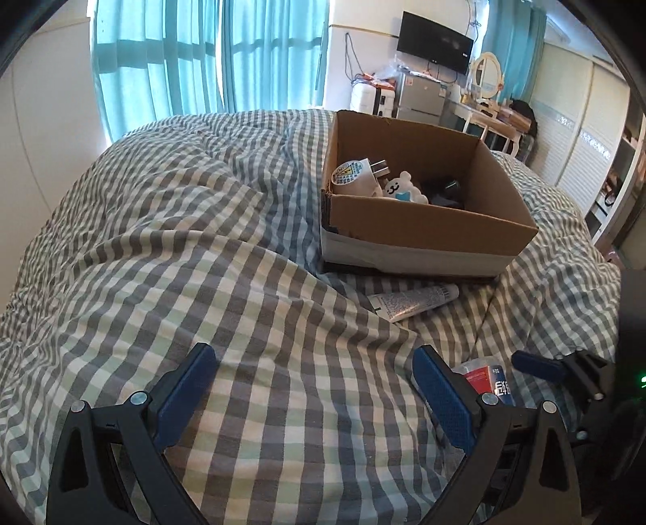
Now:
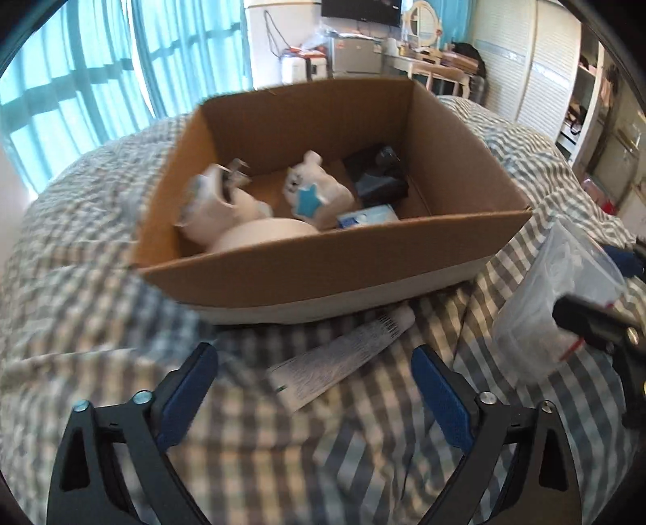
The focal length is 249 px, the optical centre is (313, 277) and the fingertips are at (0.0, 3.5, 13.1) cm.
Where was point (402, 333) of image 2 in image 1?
[451, 300]
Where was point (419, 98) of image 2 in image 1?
[480, 151]
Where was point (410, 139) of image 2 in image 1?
[469, 179]
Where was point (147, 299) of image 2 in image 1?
[273, 234]
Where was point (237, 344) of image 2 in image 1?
[344, 279]
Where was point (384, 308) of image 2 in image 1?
[441, 282]
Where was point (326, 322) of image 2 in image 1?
[404, 279]
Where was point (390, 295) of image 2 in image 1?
[450, 267]
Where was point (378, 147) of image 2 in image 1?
[448, 179]
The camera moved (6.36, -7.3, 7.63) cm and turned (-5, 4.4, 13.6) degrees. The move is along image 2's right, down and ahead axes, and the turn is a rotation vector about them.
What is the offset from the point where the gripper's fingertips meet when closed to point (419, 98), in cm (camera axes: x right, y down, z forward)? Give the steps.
Same point in image 1: (480, 151)
Lens distortion: too large to triangulate
Estimated depth ≈ 18.3 cm
Right of the camera ≈ 10.5 cm
Down from the camera ≈ -17.8 cm
Offset = (right, down, depth) − fingertips = (10.5, -17.8, 18.3) − (0.0, 3.5, 13.1) = (10.5, -21.3, 5.2) cm
Is that point where the fingertips would close? no
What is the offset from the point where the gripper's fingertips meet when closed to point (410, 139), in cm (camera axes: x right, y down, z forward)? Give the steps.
Same point in image 1: (469, 179)
Lens distortion: too large to triangulate
Estimated depth ≈ 23.0 cm
Right of the camera ≈ 10.7 cm
Down from the camera ≈ -15.3 cm
Offset = (right, down, depth) − fingertips = (10.7, -15.3, 23.0) − (0.0, 3.5, 13.1) = (10.7, -18.8, 9.9) cm
Is that point where the fingertips would close? no
